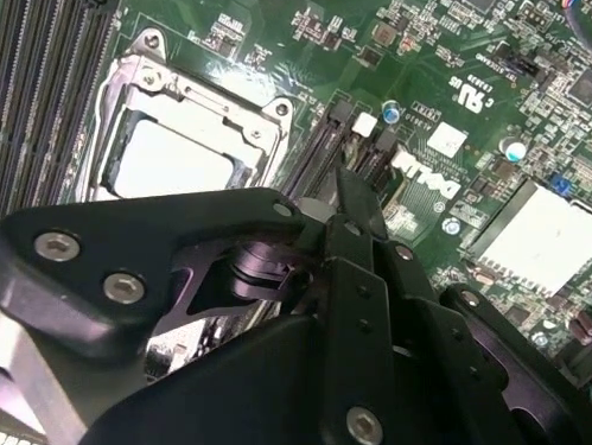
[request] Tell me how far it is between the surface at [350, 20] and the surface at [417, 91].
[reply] 3.8 centimetres
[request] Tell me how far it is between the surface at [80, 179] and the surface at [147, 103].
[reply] 5.3 centimetres
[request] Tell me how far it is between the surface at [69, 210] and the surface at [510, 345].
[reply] 9.9 centimetres
